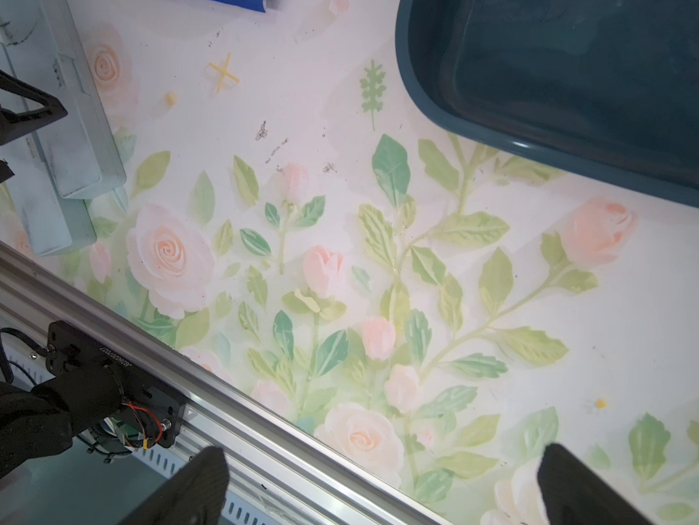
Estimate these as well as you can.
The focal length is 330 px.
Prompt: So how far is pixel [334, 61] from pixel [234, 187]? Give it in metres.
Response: It comes to 0.140 m.

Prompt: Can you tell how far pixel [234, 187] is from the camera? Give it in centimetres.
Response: Close to 32.3 cm.

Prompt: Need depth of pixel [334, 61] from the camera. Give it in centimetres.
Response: Around 27.0 cm.

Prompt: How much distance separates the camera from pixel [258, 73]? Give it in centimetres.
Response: The depth is 29.5 cm.

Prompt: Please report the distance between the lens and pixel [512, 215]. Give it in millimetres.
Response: Its depth is about 241 mm.

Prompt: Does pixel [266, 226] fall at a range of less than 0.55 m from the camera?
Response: Yes.

